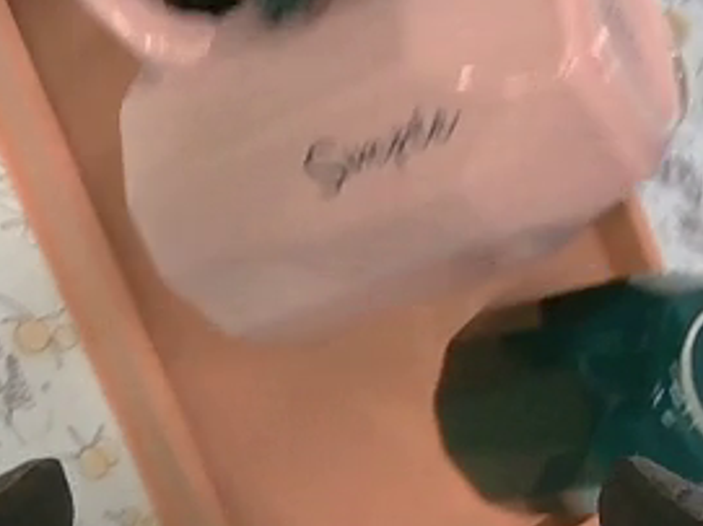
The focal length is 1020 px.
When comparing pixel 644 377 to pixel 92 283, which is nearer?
pixel 644 377

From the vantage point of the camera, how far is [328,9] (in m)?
0.212

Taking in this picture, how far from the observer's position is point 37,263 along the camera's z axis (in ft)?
1.143

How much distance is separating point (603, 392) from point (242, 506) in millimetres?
129

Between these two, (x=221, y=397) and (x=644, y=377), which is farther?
(x=221, y=397)

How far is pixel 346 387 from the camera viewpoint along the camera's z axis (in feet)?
1.233

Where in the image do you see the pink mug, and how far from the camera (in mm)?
(382, 141), 208 mm

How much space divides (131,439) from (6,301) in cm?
6.2

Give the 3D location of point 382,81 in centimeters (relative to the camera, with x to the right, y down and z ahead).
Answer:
(0.6, -3.5, 20.5)

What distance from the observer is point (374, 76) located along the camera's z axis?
20.5 centimetres

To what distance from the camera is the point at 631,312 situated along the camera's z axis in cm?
32.1

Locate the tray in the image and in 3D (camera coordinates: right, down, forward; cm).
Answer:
[19, 115], at (-10.6, -4.7, 32.8)

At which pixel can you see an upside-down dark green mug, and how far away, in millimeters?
(616, 400), 310 millimeters

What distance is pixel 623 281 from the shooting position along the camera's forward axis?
1.140 feet

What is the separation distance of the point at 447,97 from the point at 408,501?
214mm

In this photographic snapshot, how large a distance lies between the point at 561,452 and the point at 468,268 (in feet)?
0.423

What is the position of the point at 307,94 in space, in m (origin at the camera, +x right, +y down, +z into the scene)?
(-0.009, -0.034, 0.213)

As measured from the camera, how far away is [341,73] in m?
0.209

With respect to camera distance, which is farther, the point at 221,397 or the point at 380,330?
the point at 380,330

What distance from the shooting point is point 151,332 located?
13.60 inches
